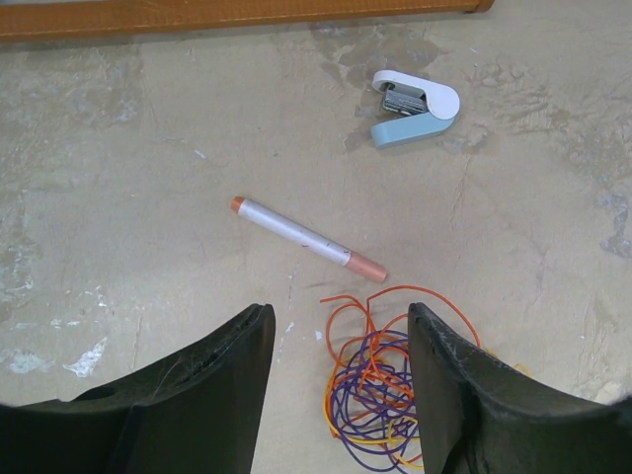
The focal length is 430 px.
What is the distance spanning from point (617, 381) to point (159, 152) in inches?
16.28

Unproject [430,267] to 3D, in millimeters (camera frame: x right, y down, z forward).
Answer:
(90, 24, 327)

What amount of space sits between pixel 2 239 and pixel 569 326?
0.43m

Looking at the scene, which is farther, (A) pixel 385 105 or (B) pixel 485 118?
(B) pixel 485 118

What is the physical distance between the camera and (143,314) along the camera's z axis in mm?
306

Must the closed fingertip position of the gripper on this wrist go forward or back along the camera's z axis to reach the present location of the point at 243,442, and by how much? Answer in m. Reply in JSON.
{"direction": "back", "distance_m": 0.037}

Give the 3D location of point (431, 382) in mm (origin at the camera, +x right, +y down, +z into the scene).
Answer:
(28, 35, 99)

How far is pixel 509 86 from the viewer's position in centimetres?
34.2

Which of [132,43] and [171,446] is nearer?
[171,446]

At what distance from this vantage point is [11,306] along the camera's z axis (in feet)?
0.98

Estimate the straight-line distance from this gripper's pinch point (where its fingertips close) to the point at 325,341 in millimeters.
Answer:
176

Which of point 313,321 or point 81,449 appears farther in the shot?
point 313,321

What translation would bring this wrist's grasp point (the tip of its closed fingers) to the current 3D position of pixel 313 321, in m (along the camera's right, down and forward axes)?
(-0.010, 0.036, 0.168)

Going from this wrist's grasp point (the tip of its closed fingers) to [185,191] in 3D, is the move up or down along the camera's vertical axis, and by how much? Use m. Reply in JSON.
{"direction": "up", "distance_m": 0.059}

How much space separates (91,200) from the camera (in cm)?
30.7

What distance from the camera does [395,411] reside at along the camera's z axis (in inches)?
12.33

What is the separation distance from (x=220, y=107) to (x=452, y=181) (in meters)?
0.19

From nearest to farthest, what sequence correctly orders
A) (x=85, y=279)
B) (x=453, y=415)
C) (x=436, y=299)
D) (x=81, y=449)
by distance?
(x=81, y=449) → (x=453, y=415) → (x=85, y=279) → (x=436, y=299)

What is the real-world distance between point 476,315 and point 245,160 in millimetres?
215

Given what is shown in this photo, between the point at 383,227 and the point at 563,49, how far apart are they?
22.7 cm

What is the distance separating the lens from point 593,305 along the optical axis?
338 millimetres

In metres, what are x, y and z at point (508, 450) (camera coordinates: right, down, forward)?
(0.023, 0.026, 0.049)

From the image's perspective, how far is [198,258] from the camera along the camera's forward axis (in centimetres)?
31.1

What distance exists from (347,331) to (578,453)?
28.3cm

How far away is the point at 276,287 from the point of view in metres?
0.32

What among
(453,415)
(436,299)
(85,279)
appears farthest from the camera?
(436,299)

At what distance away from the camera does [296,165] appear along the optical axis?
321 mm
